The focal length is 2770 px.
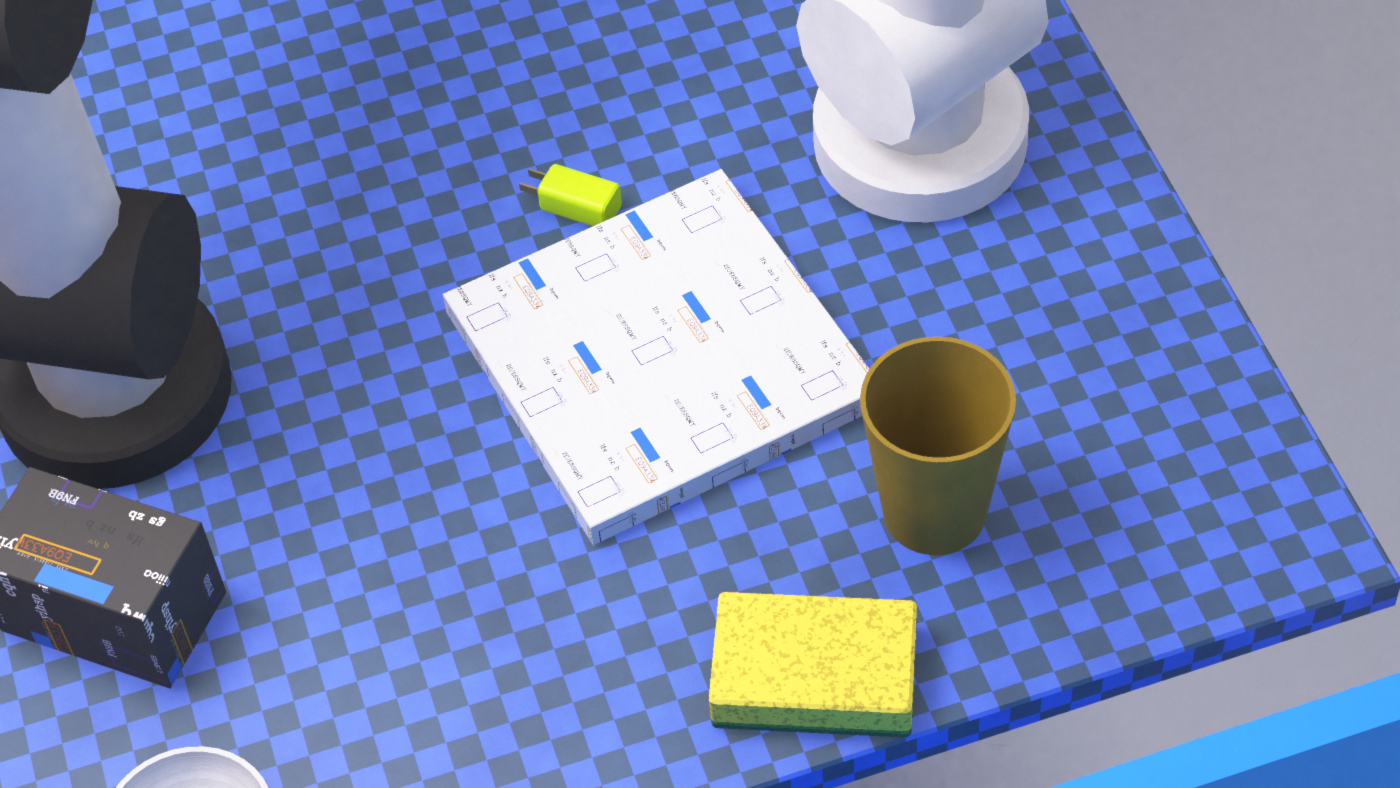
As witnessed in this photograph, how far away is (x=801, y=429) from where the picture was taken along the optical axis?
5.333ft

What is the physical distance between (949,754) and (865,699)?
92.8 cm

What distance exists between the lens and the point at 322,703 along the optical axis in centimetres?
155.3

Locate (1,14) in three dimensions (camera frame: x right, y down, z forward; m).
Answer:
(-0.333, -0.181, 1.322)

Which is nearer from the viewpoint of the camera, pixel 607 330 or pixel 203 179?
pixel 607 330

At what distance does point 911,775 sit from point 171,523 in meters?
1.016

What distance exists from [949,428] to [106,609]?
48.3 cm

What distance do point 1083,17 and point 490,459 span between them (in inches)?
56.79

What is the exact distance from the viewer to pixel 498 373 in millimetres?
1657

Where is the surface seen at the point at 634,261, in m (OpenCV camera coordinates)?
(-0.040, -0.081, 1.703)

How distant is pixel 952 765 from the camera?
2.402 m

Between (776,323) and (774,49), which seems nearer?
(776,323)

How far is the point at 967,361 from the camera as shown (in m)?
1.544

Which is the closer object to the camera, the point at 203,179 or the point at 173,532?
the point at 173,532

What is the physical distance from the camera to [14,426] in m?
1.635

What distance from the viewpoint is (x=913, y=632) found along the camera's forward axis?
152.6 cm

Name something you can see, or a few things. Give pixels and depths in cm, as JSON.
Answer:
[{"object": "box", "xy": [105, 577], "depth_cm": 152.1}, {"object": "plug", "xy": [575, 195], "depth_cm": 173.2}]

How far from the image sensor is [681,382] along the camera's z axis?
1646 mm
